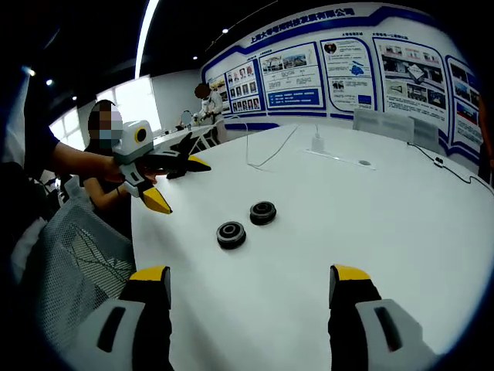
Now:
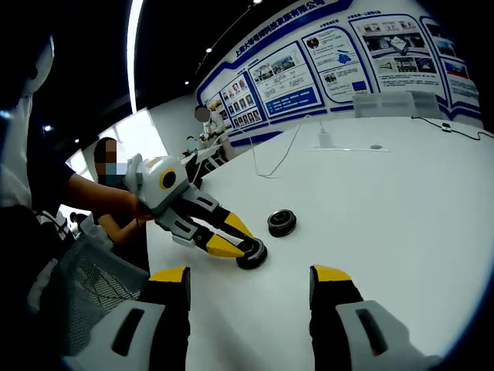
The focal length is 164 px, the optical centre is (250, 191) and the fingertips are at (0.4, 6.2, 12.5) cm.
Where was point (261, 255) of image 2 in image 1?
[240, 239]
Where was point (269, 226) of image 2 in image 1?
[251, 214]
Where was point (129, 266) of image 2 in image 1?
[111, 231]
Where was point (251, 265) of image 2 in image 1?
[229, 246]
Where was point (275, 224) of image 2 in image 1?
[257, 213]
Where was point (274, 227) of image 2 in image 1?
[255, 216]
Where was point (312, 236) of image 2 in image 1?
[290, 230]
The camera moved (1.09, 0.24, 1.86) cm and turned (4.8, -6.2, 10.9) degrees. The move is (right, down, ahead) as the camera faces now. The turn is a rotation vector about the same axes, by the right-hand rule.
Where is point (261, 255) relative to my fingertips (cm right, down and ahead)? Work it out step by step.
Same point in image 1: (240, 239)
Lens distortion: small
With the camera's turn undone = (240, 239) rotated by (-4.8, 6.2, -10.9) degrees = (269, 254)
Disparity in x = 269 - 261 = 8 px, too small to triangulate
Estimated depth ≈ 19.3 cm
Right of the camera ≈ 1.4 cm
Down from the camera ≈ 8.1 cm
Offset = (right, down, depth) - fingertips = (1.4, 8.1, 19.3) - (0.4, 6.2, 12.5) = (1.0, 1.9, 6.8) cm
Between the fingers? no
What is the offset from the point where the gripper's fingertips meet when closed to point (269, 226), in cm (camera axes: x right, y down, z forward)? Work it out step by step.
Same point in image 1: (251, 214)
Lens distortion: small
With the camera's turn undone = (251, 214) rotated by (-4.8, 6.2, -10.9) degrees = (275, 226)
Disparity in x = 275 - 269 = 6 px, too small to triangulate
Estimated depth ≈ 24.2 cm
Right of the camera ≈ 3.0 cm
Down from the camera ≈ 5.4 cm
Offset = (right, down, depth) - fingertips = (3.0, 5.4, 24.2) - (0.4, 6.2, 12.5) = (2.6, -0.8, 11.7) cm
Between the fingers? no
